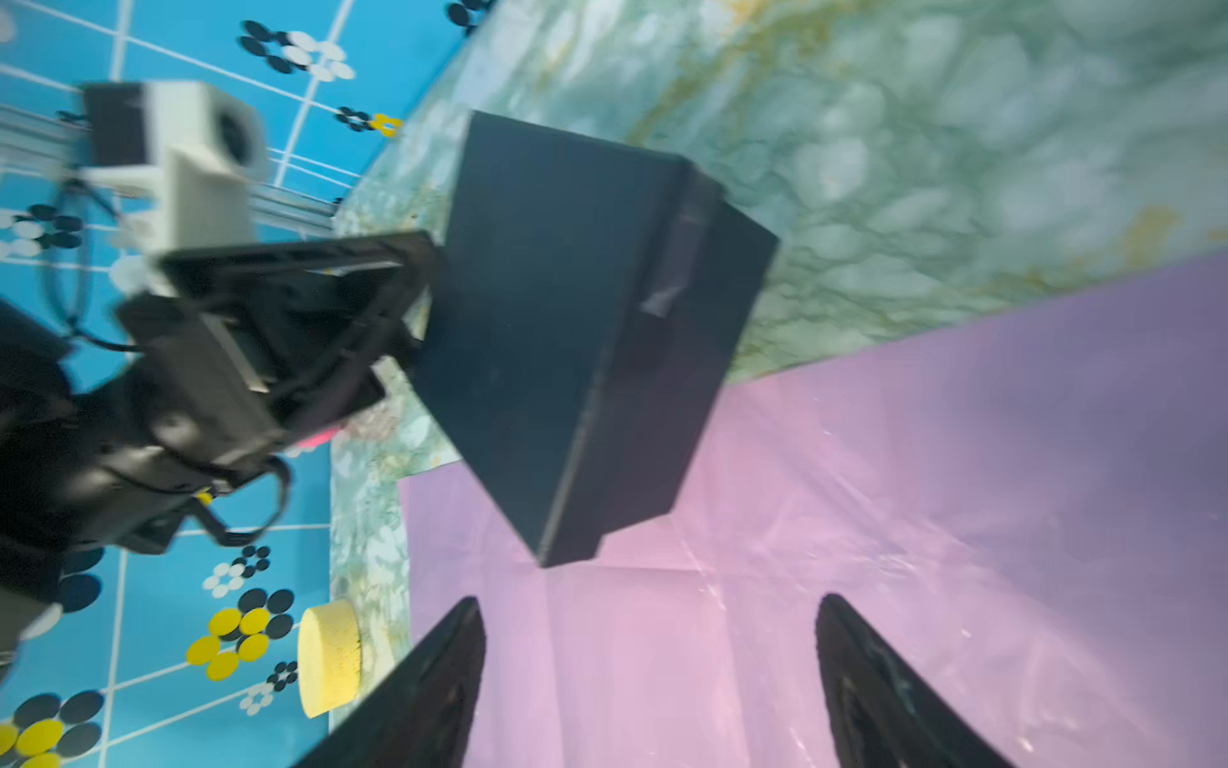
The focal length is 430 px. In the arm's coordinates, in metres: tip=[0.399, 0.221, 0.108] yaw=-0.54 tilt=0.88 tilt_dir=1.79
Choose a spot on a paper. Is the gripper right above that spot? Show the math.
Paper: pixel (865, 532)
Where the gripper would land: (794, 542)
Error right in the picture ≈ 0.024 m
Error up in the picture ≈ 0.006 m
Picture right, in the arm's axes = (cos(yaw), sin(yaw)) = (cos(-0.54), sin(-0.54)) = (0.858, -0.514)
Picture up, in the arm's axes = (-sin(yaw), cos(yaw)) = (0.514, 0.858)
Move = error right * picture right + error up * picture up = 0.024 * (0.858, -0.514) + 0.006 * (0.514, 0.858) = (0.024, -0.007) m
Target = tip + move = (0.399, 0.221) + (0.024, -0.007) = (0.423, 0.214) m
Distance to move = sqrt(0.024^2 + (-0.007)^2) = 0.025 m
Lined up (within 0.02 m)? 0.025 >= 0.02, so no
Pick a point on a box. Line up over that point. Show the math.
Box: pixel (566, 319)
Where the gripper would land: (794, 542)
Error right in the picture ≈ -0.046 m
Error up in the picture ≈ 0.074 m
Picture right, in the arm's axes = (cos(yaw), sin(yaw)) = (cos(-0.54), sin(-0.54)) = (0.858, -0.514)
Picture up, in the arm's axes = (-sin(yaw), cos(yaw)) = (0.514, 0.858)
Move = error right * picture right + error up * picture up = -0.046 * (0.858, -0.514) + 0.074 * (0.514, 0.858) = (-0.001, 0.087) m
Target = tip + move = (0.399, 0.221) + (-0.001, 0.087) = (0.398, 0.308) m
Distance to move = sqrt((-0.001)^2 + 0.087^2) = 0.087 m
Lined up to begin with (within 0.02 m)? 0.087 >= 0.02, so no
